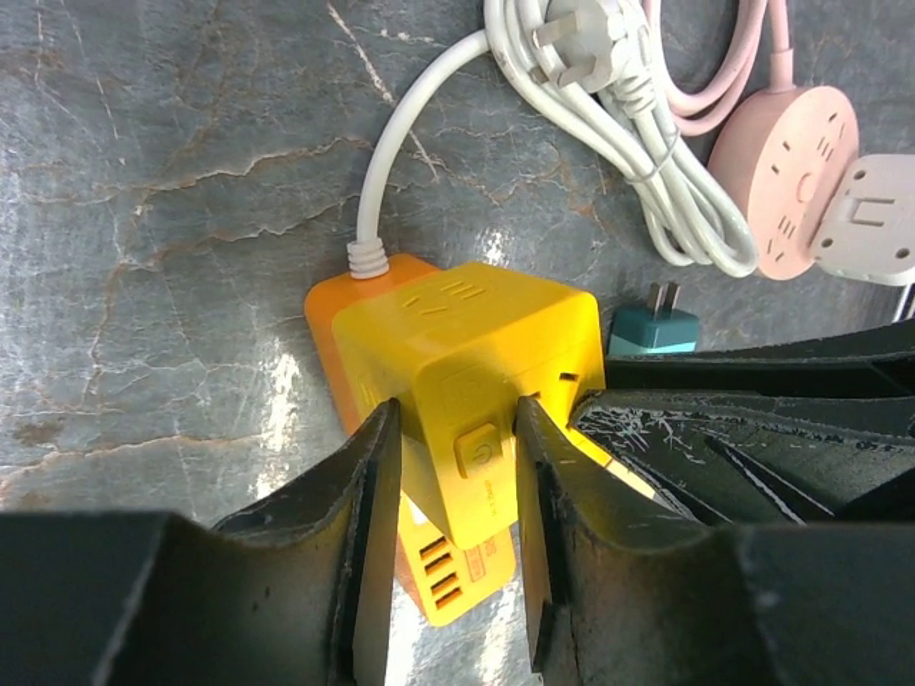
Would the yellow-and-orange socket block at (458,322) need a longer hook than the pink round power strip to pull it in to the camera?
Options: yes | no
no
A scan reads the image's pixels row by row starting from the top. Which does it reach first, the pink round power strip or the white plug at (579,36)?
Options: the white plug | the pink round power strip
the white plug
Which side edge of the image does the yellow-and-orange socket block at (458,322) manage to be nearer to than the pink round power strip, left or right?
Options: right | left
left
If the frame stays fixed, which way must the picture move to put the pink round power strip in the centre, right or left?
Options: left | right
left
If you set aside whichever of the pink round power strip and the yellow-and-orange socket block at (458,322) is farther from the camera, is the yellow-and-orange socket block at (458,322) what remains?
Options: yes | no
yes
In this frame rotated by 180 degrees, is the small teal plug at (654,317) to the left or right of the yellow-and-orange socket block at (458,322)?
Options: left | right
left
